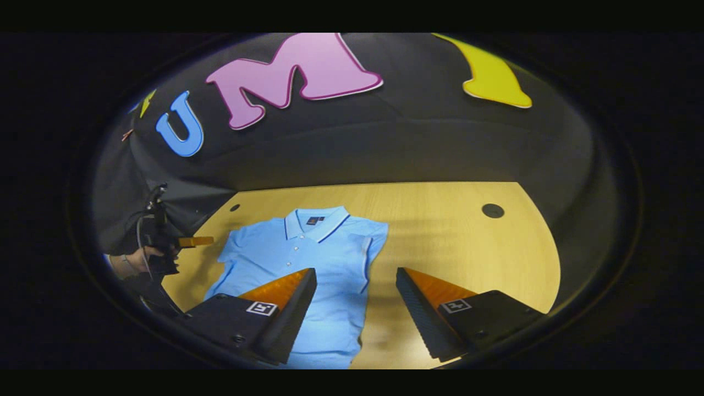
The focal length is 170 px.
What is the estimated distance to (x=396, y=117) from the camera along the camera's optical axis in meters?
0.281

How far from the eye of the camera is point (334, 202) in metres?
0.465

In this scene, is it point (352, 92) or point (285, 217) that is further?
point (285, 217)

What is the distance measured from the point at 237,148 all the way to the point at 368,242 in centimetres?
49.1

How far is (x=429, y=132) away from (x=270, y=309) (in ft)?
1.333

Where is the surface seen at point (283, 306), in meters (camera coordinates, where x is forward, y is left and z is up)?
(0.077, 0.041, -0.065)

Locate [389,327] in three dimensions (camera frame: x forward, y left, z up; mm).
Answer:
(186, -57, -203)

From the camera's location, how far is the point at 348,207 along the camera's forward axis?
43.5 centimetres

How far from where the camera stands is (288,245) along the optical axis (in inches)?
14.19

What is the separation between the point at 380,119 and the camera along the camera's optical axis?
290 mm

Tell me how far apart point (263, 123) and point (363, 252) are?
16.29 inches

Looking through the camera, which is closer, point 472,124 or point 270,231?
point 472,124

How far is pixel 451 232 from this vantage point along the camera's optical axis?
302mm

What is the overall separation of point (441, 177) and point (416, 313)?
0.440 m

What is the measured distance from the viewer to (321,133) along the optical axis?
34.4 centimetres

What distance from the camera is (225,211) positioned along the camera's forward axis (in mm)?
572

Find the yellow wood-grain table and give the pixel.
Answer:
(467, 247)

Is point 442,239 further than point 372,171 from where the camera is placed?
No
